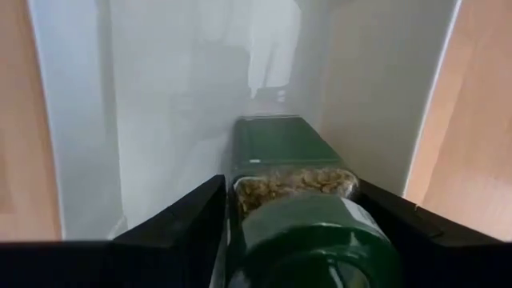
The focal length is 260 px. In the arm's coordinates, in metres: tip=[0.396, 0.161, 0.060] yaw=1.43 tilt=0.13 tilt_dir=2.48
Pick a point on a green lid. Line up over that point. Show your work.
Green lid: pixel (311, 239)
Going straight down, the gripper lands at: (281, 187)
Offset right in the image ≈ 0.000 m
Offset up in the image ≈ 0.009 m (measured parallel to the ground, though from here the point appears below the landing spot)
Image right, in the arm's axes = (cos(yaw), sin(yaw)) = (cos(1.43), sin(1.43)) = (0.140, 0.990)
Image up, in the arm's axes = (-sin(yaw), cos(yaw)) = (-0.990, 0.140)
Move = offset right * image right + offset up * image up = 0.000 * (0.140, 0.990) + 0.009 * (-0.990, 0.140) = (-0.009, 0.001) m
New position = tip + move = (0.396, 0.161) + (-0.009, 0.001) = (0.387, 0.162) m
Length of the move = sqrt((-0.009)^2 + 0.001^2) = 0.009 m
Lined up to begin with (within 0.02 m)? 0.009 < 0.02, so yes
